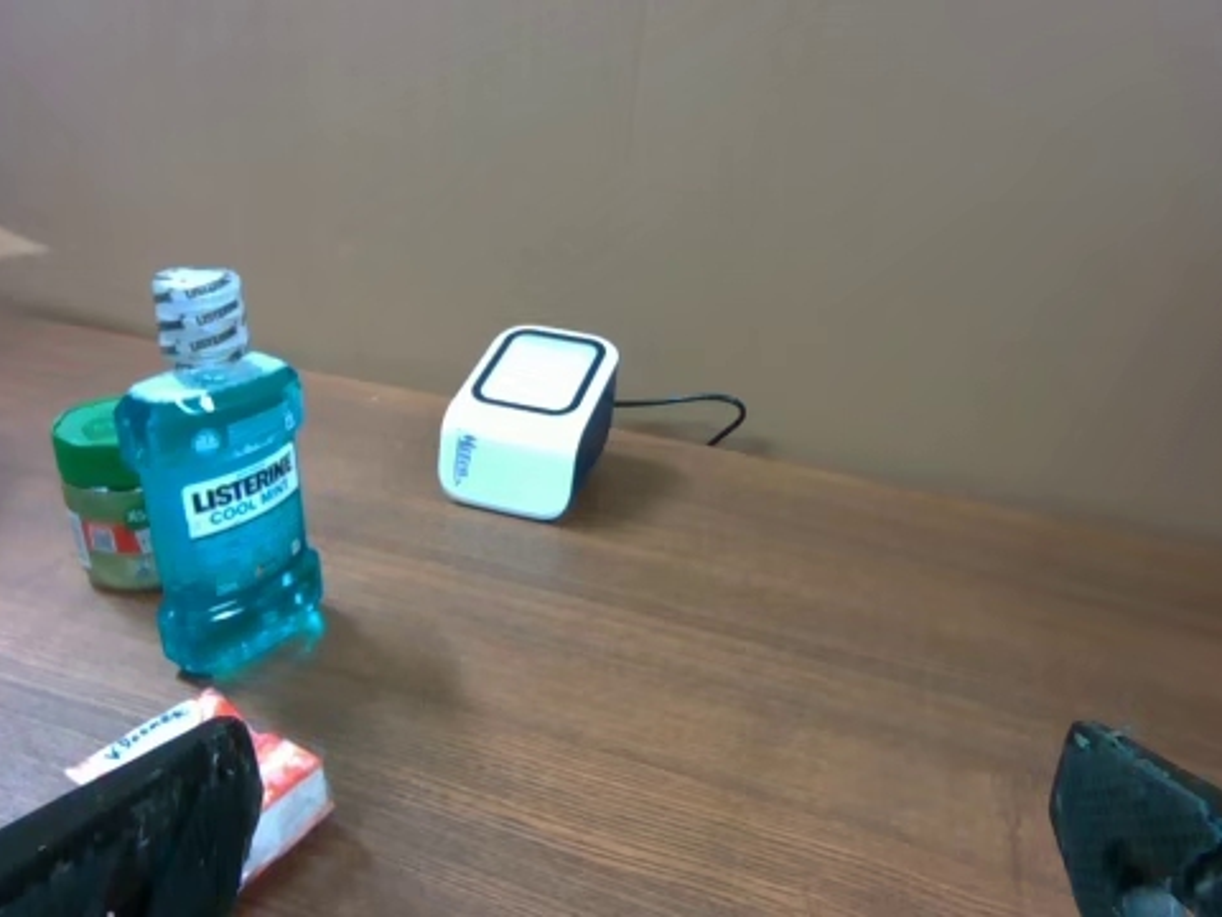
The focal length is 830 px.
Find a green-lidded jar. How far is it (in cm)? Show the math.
Pixel: (100, 485)
Edges: (80, 406), (126, 589)
Span in pixels = √((126 − 80)² + (589 − 406)²) = 189 px
Actual span ≈ 9.3 cm
Distance = focal length × actual span / span in pixels = 830 × 9.3 / 189 = 40.8 cm
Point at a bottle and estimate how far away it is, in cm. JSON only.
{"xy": [210, 419], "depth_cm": 32.4}
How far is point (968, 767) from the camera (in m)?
0.360
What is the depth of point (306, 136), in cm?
66.1
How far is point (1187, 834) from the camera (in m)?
0.071
